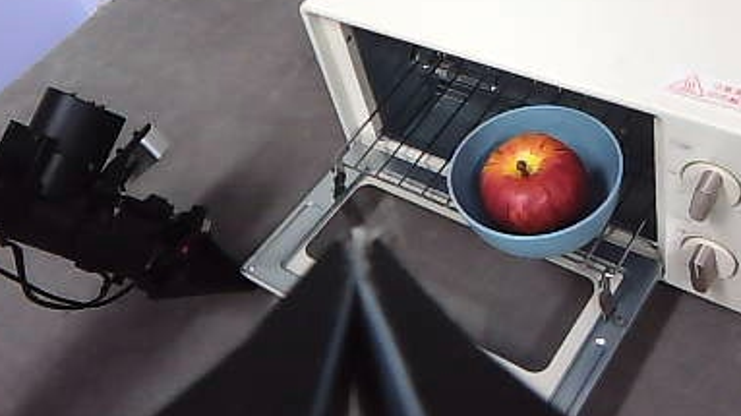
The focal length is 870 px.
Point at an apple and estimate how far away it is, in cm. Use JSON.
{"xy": [531, 180], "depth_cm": 58.0}
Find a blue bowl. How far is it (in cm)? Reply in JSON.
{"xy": [569, 124], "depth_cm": 62.6}
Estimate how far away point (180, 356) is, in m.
0.712
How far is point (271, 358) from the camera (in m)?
0.091
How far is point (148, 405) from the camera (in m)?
0.687
